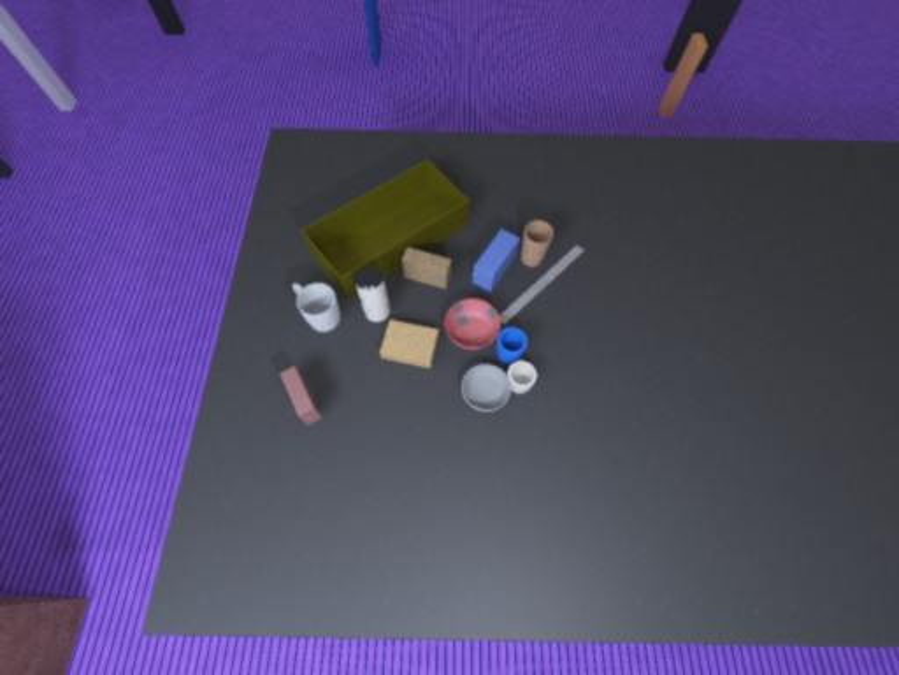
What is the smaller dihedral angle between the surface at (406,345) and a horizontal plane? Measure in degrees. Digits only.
0
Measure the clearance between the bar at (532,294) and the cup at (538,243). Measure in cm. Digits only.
3
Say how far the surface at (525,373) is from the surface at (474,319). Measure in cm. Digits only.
16
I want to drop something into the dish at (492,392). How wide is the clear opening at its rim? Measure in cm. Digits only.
9
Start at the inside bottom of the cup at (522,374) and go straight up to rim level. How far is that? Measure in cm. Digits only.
4
